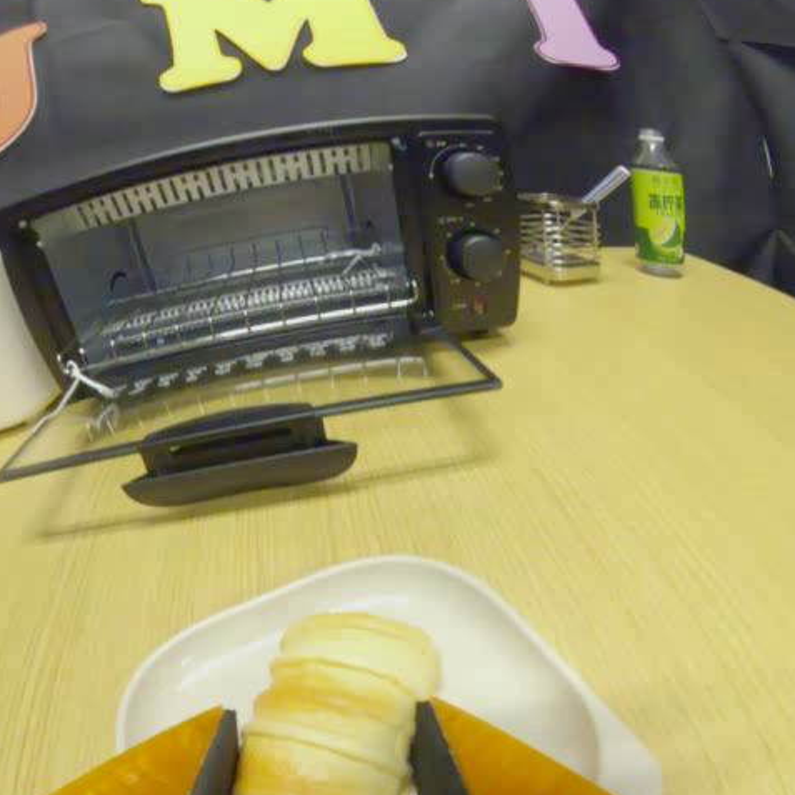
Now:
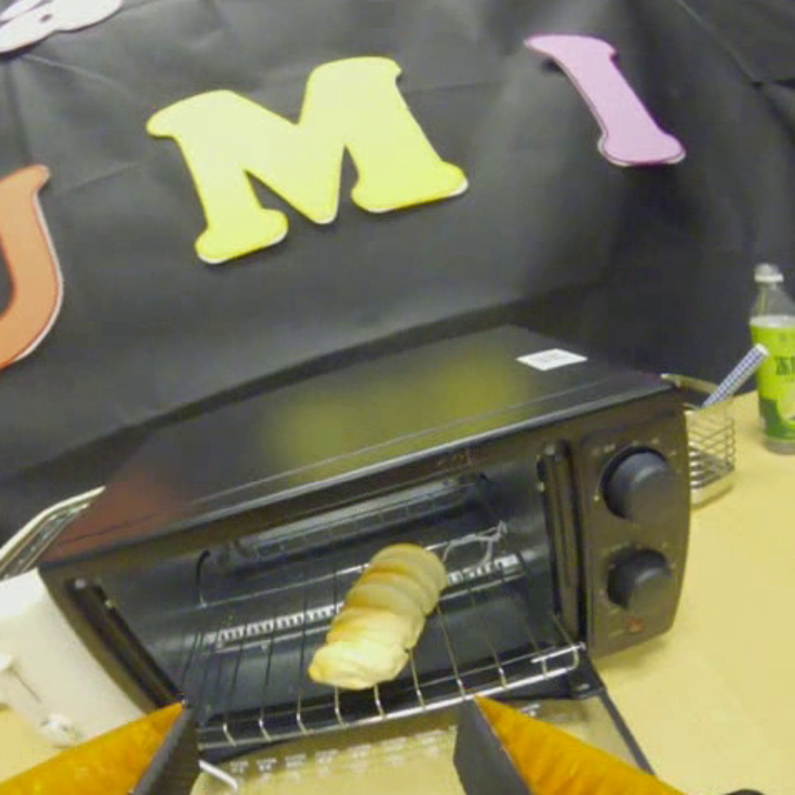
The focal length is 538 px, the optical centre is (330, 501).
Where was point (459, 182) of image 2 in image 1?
[398, 53]
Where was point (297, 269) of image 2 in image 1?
[243, 101]
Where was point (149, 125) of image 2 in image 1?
out of view
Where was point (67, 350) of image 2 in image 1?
[28, 154]
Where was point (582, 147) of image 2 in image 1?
[520, 45]
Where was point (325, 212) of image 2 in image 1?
[277, 62]
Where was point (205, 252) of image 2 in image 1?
[166, 83]
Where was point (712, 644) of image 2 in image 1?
[553, 350]
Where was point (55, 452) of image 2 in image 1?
out of view
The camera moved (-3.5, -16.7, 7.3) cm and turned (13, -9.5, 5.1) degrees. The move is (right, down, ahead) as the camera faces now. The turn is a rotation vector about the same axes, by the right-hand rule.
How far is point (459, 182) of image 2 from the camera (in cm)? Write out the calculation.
Same point in image 1: (398, 53)
Lens distortion: too large to triangulate
Depth ≈ 54.1 cm
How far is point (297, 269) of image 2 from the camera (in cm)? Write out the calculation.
Same point in image 1: (243, 101)
Lens distortion: too large to triangulate
Depth ≈ 57.7 cm
